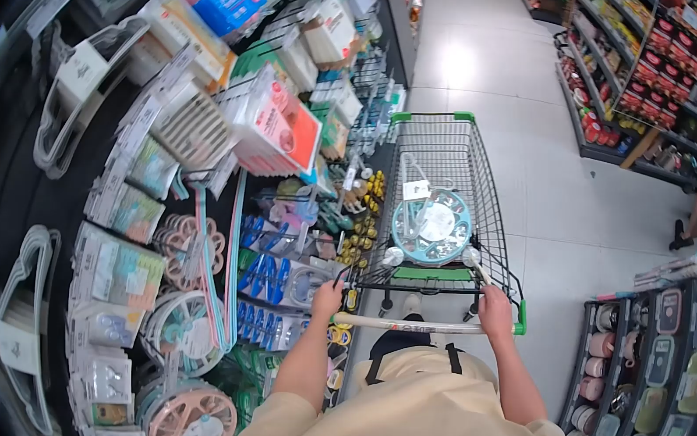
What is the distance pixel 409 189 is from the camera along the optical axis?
1200 millimetres

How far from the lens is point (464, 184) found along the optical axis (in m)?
1.188

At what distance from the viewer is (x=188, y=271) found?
46.2 centimetres

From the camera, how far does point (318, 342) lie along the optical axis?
49.9 centimetres

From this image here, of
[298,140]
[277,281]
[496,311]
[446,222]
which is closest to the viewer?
[496,311]

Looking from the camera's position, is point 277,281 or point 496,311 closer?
point 496,311

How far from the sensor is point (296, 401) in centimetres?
32.2

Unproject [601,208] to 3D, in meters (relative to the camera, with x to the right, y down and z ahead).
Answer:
(1.768, -0.069, 1.259)

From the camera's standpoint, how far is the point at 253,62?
0.689m

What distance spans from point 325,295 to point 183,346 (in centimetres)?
46.8

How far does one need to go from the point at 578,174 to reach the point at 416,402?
1.976m

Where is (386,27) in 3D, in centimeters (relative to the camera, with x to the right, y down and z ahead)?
(22.5, -124.3, 141.9)

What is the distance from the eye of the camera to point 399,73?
1.756 metres

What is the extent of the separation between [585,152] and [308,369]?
7.240ft

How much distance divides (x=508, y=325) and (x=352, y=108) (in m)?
1.059

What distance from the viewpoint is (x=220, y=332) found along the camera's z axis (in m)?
0.676

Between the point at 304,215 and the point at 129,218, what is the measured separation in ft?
2.393

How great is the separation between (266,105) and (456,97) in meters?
1.847

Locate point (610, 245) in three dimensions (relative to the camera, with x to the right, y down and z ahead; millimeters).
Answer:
(1790, 186, 1171)

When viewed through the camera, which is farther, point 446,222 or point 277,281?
point 446,222

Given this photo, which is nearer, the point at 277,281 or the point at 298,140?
the point at 298,140

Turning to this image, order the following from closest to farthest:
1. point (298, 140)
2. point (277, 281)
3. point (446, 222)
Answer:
point (298, 140) → point (277, 281) → point (446, 222)

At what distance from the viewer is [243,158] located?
798 mm
